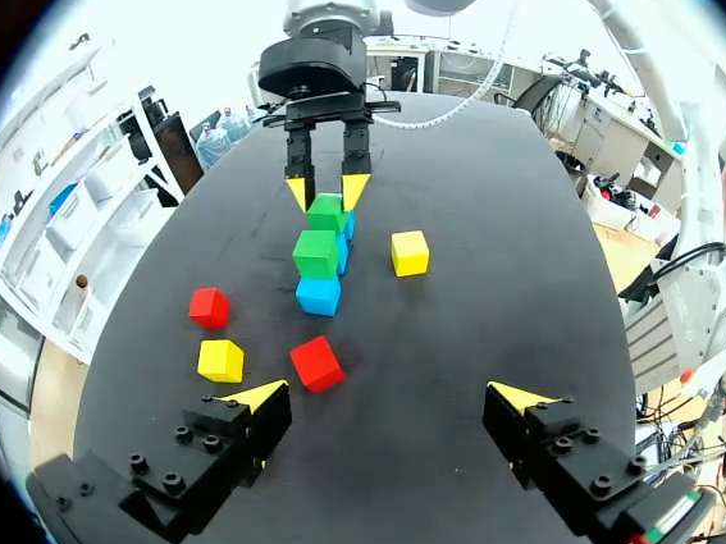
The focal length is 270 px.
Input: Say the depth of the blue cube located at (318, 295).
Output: 219 millimetres
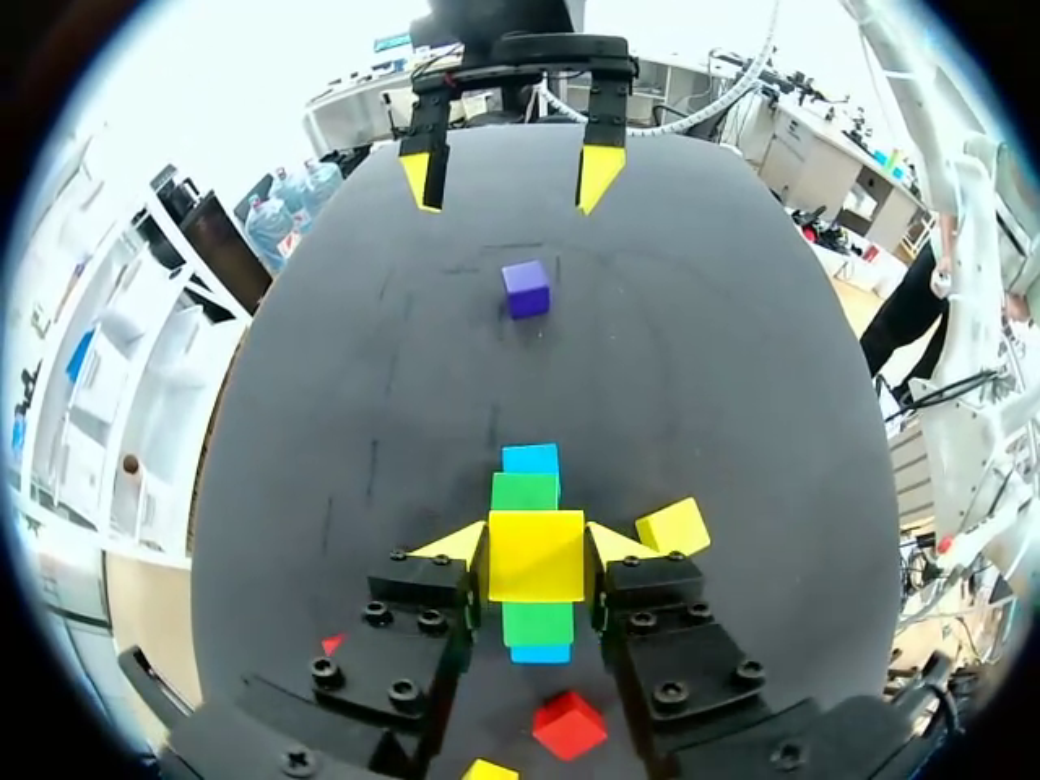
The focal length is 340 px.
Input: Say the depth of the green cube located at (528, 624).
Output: 124 millimetres
